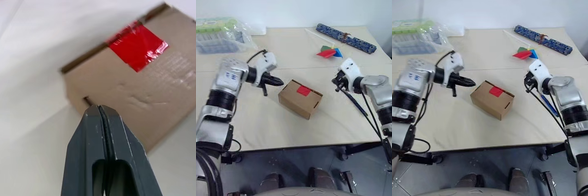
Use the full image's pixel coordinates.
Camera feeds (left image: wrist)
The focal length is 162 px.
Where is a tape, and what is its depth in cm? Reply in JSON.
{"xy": [137, 44], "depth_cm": 14.2}
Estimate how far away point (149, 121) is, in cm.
11.1
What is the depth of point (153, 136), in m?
0.106
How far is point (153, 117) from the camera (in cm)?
11.2
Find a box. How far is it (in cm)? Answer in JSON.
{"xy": [150, 89], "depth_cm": 12.2}
